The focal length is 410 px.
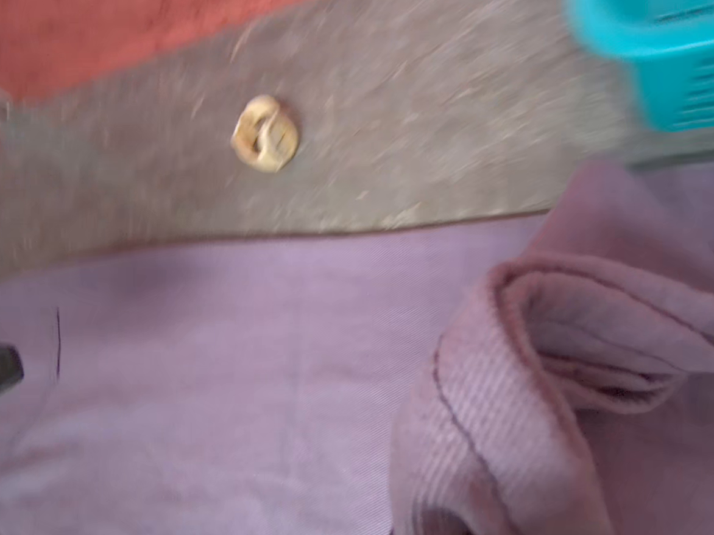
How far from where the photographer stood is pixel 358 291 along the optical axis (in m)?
0.293

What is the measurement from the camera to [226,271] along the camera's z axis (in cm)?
36.3

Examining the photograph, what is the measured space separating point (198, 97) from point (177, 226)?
0.449ft

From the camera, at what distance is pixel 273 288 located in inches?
13.08

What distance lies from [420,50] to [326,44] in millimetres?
99

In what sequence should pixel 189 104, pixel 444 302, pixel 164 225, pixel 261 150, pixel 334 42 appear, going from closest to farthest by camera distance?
pixel 444 302 < pixel 261 150 < pixel 334 42 < pixel 164 225 < pixel 189 104

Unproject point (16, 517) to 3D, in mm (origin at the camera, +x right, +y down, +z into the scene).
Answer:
(-286, 202, 394)

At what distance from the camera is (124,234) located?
0.449 meters

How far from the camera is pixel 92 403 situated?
392 millimetres

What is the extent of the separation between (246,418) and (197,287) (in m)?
0.121

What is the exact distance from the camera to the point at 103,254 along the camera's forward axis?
45.4 centimetres

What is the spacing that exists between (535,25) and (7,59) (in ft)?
2.187

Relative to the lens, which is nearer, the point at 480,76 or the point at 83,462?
the point at 480,76

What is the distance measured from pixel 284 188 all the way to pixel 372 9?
169 millimetres

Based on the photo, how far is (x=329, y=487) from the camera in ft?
0.846

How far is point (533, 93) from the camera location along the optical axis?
272mm

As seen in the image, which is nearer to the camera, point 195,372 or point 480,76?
point 480,76

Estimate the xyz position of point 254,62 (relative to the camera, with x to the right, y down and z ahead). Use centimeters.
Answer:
(-9.5, -18.5, 43.4)

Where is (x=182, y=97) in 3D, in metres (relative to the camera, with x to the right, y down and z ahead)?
(-0.176, -0.164, 0.475)

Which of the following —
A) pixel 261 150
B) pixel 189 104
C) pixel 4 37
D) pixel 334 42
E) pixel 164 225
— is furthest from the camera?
pixel 4 37

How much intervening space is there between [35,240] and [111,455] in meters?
0.284

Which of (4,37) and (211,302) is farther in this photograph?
(4,37)

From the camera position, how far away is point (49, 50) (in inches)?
23.46
